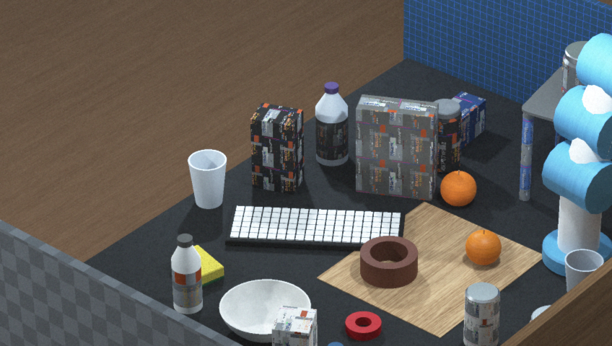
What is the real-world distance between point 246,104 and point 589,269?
2055mm

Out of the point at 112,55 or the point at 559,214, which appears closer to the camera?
the point at 559,214

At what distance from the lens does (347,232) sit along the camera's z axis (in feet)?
15.150

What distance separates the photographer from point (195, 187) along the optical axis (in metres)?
4.706

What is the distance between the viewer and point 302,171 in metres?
4.802

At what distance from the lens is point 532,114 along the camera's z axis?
4603 millimetres

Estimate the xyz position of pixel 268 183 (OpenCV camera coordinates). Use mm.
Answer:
(-80, 22, 4775)

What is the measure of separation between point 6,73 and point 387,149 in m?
2.069

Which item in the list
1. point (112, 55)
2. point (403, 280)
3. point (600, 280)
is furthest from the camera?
point (112, 55)

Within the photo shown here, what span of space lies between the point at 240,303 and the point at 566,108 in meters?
0.738

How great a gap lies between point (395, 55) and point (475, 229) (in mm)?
1940

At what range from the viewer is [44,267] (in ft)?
13.394

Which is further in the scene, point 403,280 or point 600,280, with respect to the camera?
point 403,280

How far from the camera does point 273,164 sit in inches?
186.75

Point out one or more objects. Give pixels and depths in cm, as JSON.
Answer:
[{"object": "bottle", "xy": [186, 277], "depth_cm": 437.5}, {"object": "box", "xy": [396, 147], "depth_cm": 469.0}]

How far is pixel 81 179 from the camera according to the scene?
19.735ft

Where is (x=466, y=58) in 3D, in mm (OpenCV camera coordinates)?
(361, -259, 5114)

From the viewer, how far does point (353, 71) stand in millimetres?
6463
